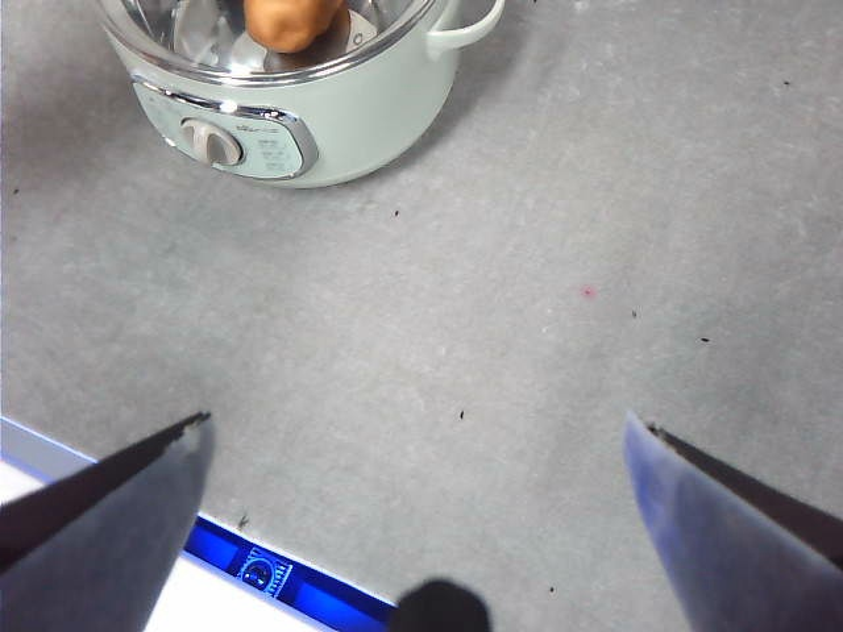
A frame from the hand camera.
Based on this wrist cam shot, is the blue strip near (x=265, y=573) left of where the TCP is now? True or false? true
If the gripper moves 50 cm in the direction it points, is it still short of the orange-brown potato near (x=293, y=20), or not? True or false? false
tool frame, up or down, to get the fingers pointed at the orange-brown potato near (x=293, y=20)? up
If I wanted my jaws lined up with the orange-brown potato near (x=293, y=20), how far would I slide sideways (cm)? left by 9.1
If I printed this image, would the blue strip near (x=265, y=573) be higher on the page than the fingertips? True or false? false
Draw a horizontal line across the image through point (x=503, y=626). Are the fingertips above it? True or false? true
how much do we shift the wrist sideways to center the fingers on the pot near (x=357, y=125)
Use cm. left by 4.9
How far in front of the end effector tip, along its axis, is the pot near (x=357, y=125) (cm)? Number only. 29.8
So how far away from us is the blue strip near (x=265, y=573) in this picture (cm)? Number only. 39.0
